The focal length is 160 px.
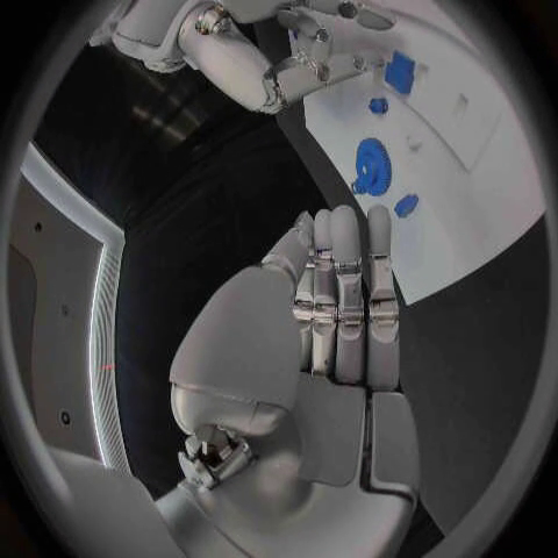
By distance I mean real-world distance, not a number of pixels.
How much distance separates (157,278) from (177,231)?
0.975 feet

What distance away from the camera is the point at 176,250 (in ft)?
2.971

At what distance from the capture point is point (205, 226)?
91.9 cm

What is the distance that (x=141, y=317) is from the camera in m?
0.774

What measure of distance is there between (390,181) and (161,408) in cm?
107.3

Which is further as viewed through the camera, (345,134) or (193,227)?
(193,227)

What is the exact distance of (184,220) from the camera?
3.238 feet

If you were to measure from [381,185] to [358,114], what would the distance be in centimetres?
8.0

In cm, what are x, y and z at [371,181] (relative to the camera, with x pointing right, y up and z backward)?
(10.9, 9.7, -16.3)

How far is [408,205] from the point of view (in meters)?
0.121

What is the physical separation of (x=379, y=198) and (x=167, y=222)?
53.67 inches

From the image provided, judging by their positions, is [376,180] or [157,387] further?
[157,387]

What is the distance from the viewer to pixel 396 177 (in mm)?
134

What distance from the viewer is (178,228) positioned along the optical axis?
972 millimetres

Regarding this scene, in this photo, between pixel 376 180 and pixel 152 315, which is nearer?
pixel 376 180

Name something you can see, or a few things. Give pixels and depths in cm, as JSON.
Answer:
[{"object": "blue gear", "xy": [372, 166], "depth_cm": 14.7}]

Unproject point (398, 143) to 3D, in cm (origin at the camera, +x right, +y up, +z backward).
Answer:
(11.6, 11.0, -11.1)

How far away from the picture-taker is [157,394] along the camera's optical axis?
60.2 centimetres
